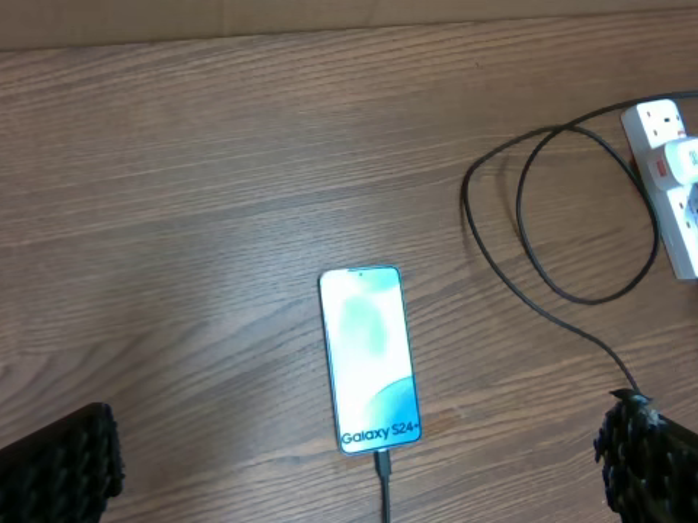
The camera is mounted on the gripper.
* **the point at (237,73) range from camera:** 43.9 cm
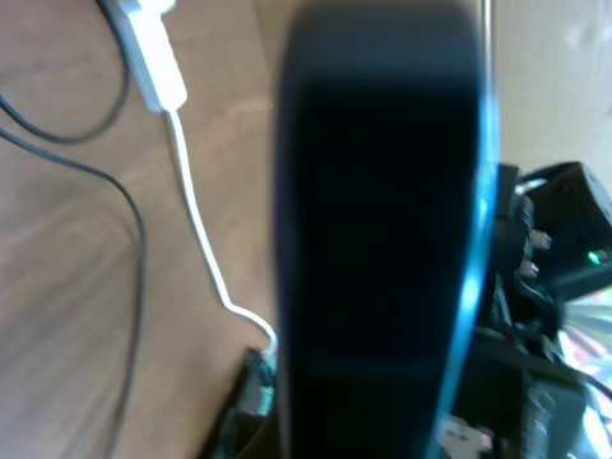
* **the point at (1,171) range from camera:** 33.3 cm
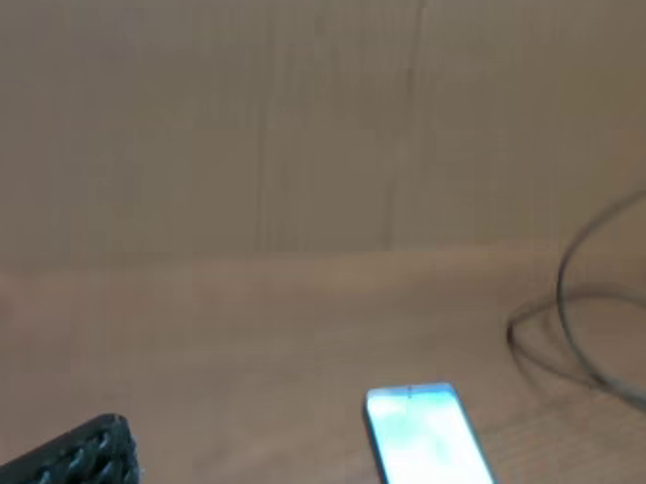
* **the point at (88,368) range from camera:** 51.2 cm
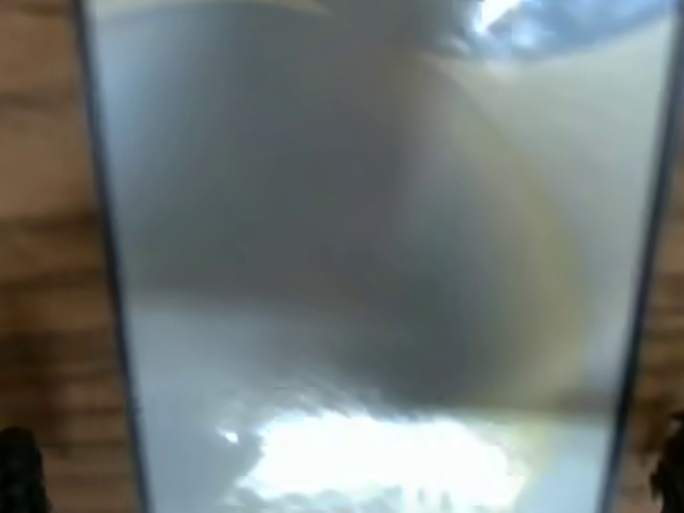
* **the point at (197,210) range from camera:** 8.9 cm
